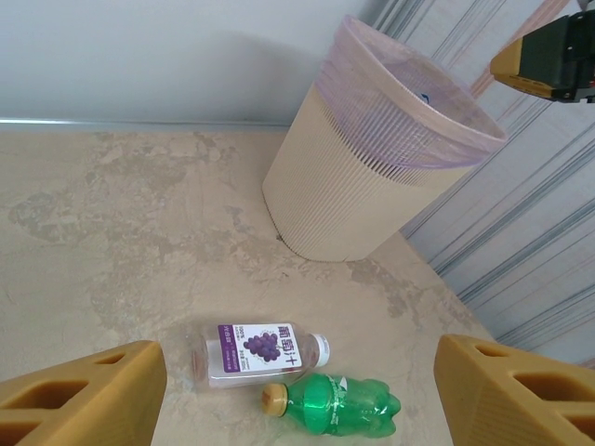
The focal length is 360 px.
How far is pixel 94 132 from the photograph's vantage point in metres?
0.547

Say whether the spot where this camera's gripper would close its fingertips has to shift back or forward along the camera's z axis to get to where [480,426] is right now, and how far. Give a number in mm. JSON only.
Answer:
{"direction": "back", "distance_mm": 21}

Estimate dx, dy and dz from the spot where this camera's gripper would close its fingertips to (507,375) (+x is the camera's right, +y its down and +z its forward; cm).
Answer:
(4.0, -0.5, -2.6)

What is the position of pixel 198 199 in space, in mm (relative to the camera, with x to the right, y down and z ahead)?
(-147, -33, 561)

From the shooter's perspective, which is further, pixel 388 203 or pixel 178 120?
pixel 178 120

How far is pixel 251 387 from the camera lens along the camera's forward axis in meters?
0.402

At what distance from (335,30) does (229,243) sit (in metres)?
0.587

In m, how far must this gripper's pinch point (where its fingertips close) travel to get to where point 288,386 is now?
0.328

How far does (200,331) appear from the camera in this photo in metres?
0.416

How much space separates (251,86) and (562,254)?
2.338ft

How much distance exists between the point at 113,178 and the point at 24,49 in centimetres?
22.2

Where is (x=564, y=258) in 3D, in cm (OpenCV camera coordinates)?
(50.4, 7.1, 66.6)

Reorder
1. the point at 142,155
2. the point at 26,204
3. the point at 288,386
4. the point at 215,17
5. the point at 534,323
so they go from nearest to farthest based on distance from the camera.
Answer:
the point at 288,386, the point at 26,204, the point at 142,155, the point at 215,17, the point at 534,323

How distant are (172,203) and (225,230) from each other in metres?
0.087

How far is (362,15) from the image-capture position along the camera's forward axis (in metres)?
0.836

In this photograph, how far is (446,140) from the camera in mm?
412

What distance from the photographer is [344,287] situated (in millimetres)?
590

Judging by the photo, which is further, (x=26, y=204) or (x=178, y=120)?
(x=178, y=120)

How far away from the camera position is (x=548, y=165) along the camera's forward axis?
0.660 m

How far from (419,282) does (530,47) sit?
0.467m

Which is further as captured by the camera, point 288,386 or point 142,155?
point 142,155

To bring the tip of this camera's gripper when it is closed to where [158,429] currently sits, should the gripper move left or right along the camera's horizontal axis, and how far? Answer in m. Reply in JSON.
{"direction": "left", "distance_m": 0.126}

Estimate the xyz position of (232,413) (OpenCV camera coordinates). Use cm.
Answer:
(-6.3, 20.0, 37.3)

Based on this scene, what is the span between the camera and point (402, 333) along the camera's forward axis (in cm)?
58.6

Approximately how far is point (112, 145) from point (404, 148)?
425mm

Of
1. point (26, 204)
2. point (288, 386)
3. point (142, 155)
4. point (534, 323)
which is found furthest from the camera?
point (534, 323)

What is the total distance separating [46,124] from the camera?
0.516 meters
